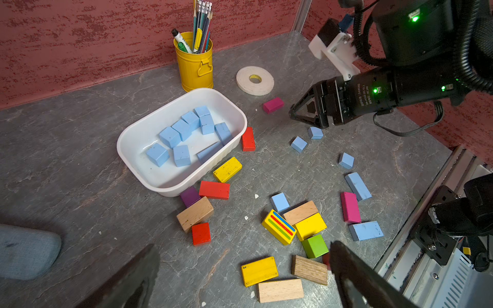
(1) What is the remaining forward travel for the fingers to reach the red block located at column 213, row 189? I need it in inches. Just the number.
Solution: 8.7
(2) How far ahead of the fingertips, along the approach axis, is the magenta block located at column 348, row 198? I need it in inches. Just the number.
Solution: 9.3
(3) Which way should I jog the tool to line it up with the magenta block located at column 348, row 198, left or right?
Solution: right
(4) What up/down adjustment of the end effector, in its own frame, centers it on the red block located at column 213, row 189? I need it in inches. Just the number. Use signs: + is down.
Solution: +5.3
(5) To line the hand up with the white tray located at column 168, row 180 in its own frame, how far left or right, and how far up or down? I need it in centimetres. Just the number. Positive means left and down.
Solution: [+15.8, +12.3]
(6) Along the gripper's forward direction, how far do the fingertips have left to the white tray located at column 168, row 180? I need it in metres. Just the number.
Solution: 0.234
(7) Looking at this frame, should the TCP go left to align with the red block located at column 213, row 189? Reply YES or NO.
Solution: YES.
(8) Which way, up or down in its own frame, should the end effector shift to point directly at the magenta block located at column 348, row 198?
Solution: down
